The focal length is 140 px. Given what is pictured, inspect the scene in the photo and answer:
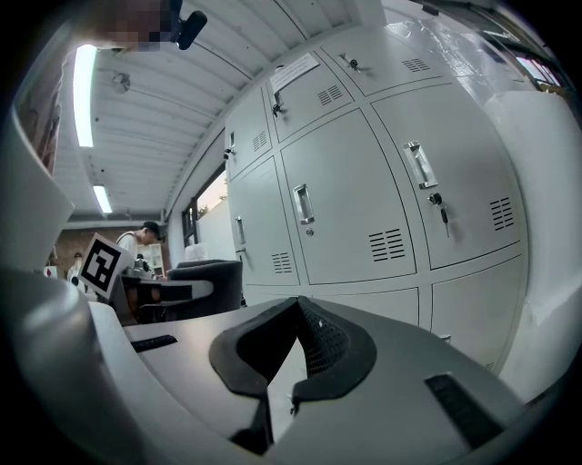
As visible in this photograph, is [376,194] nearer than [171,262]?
Yes

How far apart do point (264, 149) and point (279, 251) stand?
359 millimetres

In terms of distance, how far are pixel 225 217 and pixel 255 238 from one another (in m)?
1.797

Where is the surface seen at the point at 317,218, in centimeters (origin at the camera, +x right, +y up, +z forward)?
(5.7, 3.2, 34.2)

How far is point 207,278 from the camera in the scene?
173 millimetres

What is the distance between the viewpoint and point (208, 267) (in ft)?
0.590

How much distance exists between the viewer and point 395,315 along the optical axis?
240mm

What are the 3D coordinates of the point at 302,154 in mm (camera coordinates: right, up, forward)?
(20, 216, 360)

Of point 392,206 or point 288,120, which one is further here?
point 288,120

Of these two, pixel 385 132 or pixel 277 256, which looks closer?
pixel 385 132

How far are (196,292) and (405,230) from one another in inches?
14.76

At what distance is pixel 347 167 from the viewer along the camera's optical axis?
0.969ft

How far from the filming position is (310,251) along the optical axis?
35.6 cm

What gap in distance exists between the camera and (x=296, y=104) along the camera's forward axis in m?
0.363

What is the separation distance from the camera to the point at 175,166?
203.4 cm

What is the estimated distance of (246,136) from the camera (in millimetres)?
498

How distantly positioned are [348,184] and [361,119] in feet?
0.584

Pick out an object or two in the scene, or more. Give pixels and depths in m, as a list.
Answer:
- locker doors (356,210): 0.291 m
